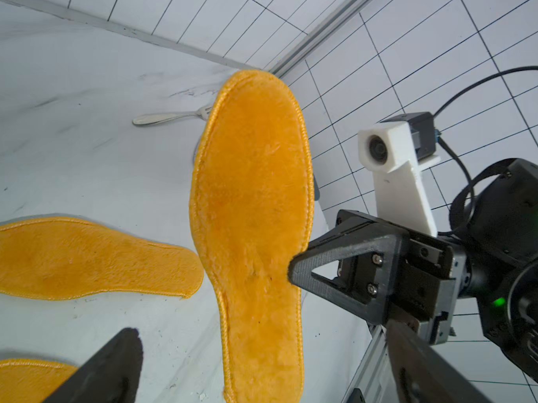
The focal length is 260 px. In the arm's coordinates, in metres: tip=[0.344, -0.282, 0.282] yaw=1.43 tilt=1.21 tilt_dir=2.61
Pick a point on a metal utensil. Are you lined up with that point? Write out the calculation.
Metal utensil: at (169, 116)
Going straight down, the gripper lands at: (61, 357)
Offset right in the picture ≈ 0.043 m
Offset up in the picture ≈ 0.325 m
Picture right, in the arm's axes = (cos(yaw), sin(yaw)) = (cos(1.43), sin(1.43)) = (0.140, 0.990)
Picture up, in the arm's axes = (-sin(yaw), cos(yaw)) = (-0.990, 0.140)
Move = offset right · picture right + offset up · picture up = 0.043 · (0.140, 0.990) + 0.325 · (-0.990, 0.140) = (-0.316, 0.088) m
Target = tip + move = (0.344, -0.282) + (-0.316, 0.088) = (0.028, -0.194) m
Length of the move = √((-0.316)² + 0.088²) = 0.328 m
Lined up (within 0.02 m)? 0.328 ≥ 0.02, so no
